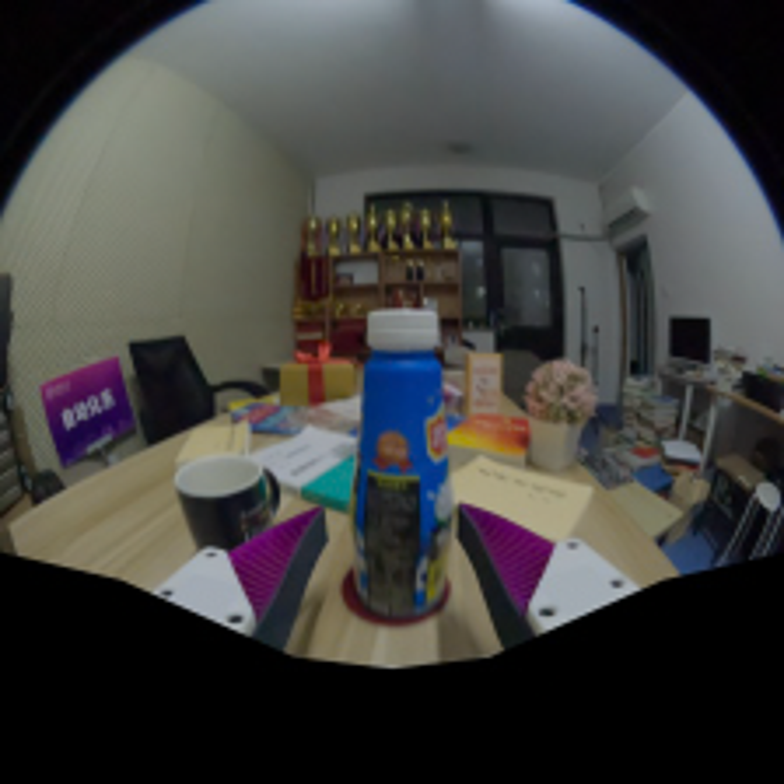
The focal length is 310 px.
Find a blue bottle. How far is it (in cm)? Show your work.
Location: (404, 530)
Edge pixels: (358, 463), (446, 463)
Apparent size = 446 − 358 = 88 px
Real size ≈ 4.7 cm
Depth = focal length × real size ÷ apparent size = 310 × 4.7 ÷ 88 = 16.6 cm
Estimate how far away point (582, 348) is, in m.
3.296
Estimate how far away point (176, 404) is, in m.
1.299
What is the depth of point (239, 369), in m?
2.374
